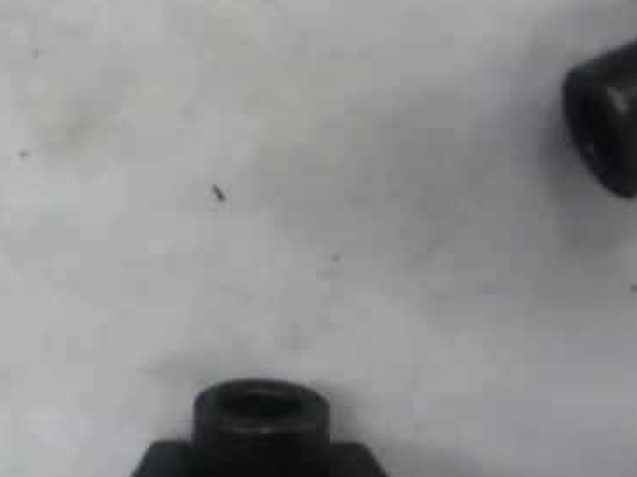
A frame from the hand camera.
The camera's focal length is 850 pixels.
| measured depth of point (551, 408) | 12 centimeters |
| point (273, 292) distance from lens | 12 centimeters |
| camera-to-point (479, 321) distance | 12 centimeters |
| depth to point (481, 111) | 12 centimeters |
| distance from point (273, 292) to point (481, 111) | 4 centimeters |
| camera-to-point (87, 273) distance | 11 centimeters |
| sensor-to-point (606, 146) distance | 11 centimeters |
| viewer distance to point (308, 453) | 10 centimeters |
